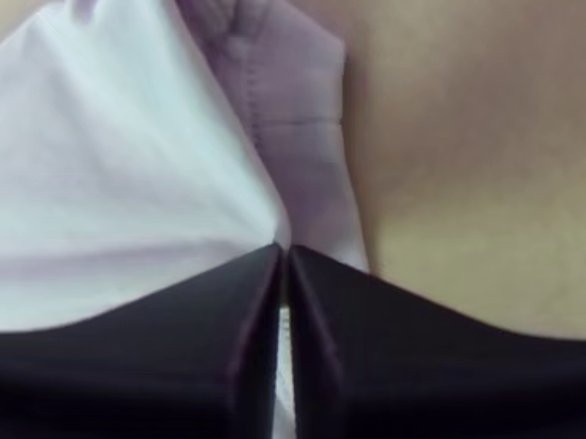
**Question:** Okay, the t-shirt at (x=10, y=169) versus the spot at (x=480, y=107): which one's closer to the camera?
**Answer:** spot at (x=480, y=107)

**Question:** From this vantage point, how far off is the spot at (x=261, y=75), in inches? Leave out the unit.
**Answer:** 4.6

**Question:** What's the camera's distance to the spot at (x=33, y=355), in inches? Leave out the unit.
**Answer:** 1.7

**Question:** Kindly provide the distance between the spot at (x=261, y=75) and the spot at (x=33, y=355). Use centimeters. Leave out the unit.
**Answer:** 8.9

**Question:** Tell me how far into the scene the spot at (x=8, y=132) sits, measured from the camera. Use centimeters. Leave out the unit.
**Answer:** 14.0

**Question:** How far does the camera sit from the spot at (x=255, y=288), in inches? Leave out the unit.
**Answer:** 3.1

